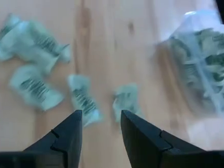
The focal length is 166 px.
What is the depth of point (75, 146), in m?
0.077
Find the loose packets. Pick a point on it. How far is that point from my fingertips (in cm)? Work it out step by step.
Where the fingertips would meet: at (105, 119), depth ≈ 10.9 cm
Loose packets: at (32, 86), depth ≈ 16.2 cm
Ahead = object depth - fingertip depth = 16.2 - 10.9 = 5.3 cm
Right of the fingertips ≈ -6.6 cm
Down from the fingertips ≈ -2.3 cm
Distance = √(ahead² + right² + down²) = √(5.3² + (-6.6)² + (-2.3)²) = 8.8 cm
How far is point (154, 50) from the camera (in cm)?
23.3
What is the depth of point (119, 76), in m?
0.203
